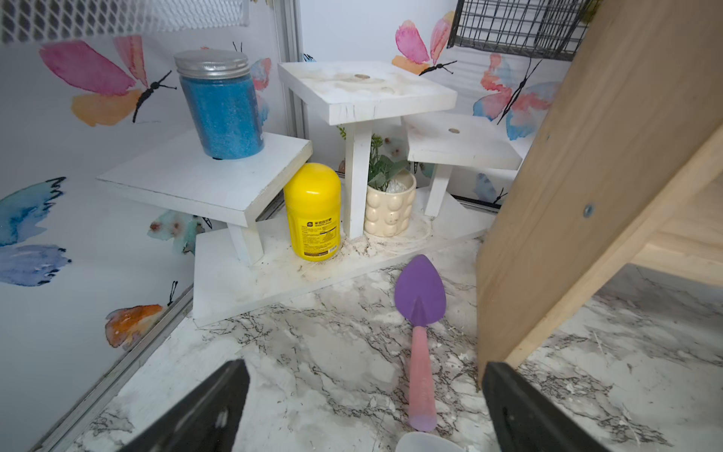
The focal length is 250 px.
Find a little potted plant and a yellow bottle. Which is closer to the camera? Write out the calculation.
Little potted plant: at (389, 208), depth ≈ 38.1 cm
Yellow bottle: at (313, 211), depth ≈ 30.9 cm
Depths: 30.9 < 38.1
Closer to the camera: yellow bottle
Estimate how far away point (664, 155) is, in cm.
12.7
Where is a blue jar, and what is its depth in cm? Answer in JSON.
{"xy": [220, 105], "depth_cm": 23.8}
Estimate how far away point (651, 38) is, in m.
0.157
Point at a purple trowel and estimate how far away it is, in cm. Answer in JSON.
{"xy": [420, 297], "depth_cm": 34.9}
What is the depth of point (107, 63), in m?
0.253
